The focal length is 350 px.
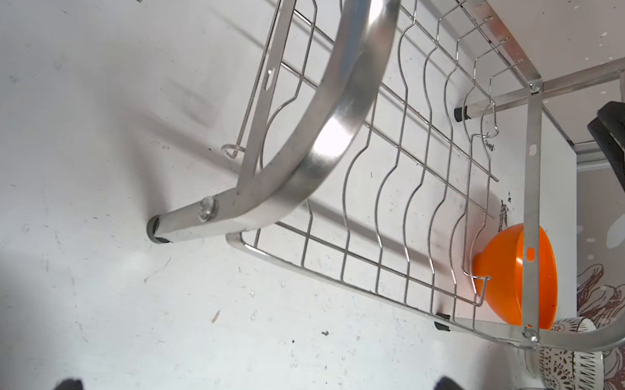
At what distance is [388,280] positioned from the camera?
0.338 metres

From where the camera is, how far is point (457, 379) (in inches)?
15.83

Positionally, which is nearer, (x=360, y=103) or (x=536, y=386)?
(x=360, y=103)

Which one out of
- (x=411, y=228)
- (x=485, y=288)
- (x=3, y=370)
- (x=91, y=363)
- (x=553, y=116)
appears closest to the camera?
(x=3, y=370)

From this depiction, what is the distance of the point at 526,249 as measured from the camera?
1.130 feet

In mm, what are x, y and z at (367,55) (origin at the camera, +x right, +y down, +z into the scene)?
(15, -37, 104)

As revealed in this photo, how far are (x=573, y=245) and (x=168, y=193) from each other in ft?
2.418

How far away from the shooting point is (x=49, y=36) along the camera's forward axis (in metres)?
0.164

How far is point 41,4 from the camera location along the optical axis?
0.535 feet

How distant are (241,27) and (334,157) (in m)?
0.184

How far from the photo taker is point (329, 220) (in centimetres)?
29.2

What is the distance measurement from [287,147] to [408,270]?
0.891 ft

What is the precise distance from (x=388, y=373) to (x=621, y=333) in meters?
0.166

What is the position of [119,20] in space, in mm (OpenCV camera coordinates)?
(-113, -96, 190)

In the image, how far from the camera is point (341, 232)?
0.301 metres

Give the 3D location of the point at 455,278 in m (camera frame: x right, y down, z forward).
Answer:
(0.151, 0.085, 0.413)

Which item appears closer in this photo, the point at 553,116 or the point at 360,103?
the point at 360,103

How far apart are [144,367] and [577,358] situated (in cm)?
58.0

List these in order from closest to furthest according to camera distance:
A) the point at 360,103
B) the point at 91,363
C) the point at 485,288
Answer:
the point at 360,103 < the point at 91,363 < the point at 485,288

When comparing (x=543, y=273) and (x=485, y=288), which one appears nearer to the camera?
(x=485, y=288)

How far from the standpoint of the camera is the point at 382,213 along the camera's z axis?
33.8cm

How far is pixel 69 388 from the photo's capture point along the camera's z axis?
7.9 centimetres

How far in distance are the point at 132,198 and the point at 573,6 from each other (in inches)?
24.38
